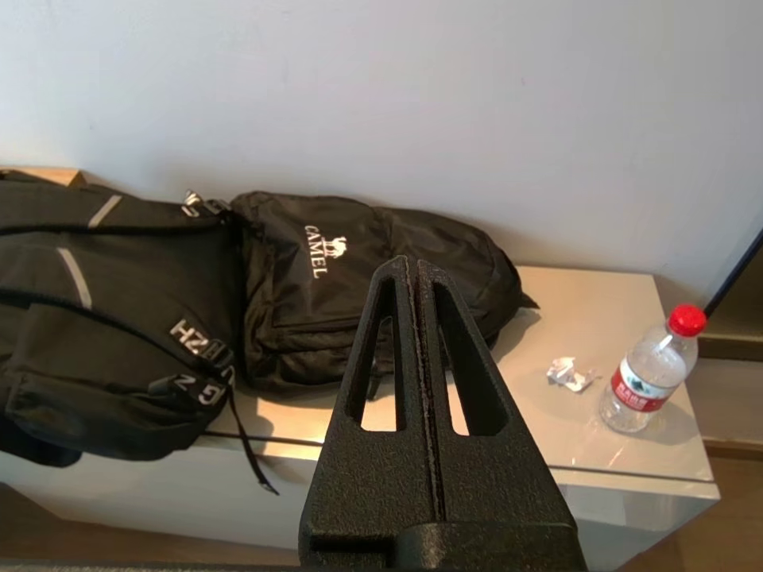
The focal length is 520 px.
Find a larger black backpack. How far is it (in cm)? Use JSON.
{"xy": [52, 292], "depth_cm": 52.6}
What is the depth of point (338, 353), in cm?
65.4
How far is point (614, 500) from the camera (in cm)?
62.0
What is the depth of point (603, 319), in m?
0.765
